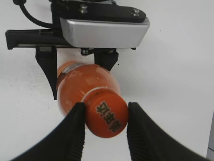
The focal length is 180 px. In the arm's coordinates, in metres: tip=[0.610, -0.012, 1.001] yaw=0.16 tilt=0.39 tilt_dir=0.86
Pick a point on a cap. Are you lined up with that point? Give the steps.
Cap: at (107, 116)
Where the gripper would land: (107, 117)
Gap right in the picture ≈ -0.004 m
Gap up in the picture ≈ 0.006 m
Picture right, in the arm's axes = (cos(yaw), sin(yaw)) = (cos(0.16), sin(0.16)) = (0.987, 0.159)
Picture up, in the arm's axes = (-sin(yaw), cos(yaw)) = (-0.159, 0.987)
Move = gap right * picture right + gap up * picture up = -0.004 * (0.987, 0.159) + 0.006 * (-0.159, 0.987) = (-0.005, 0.005) m
Goal = tip + move = (0.610, -0.012) + (-0.005, 0.005) = (0.605, -0.007) m
Distance to move = sqrt((-0.005)^2 + 0.005^2) = 0.007 m
Lined up (within 0.02 m)? 0.007 < 0.02, so yes
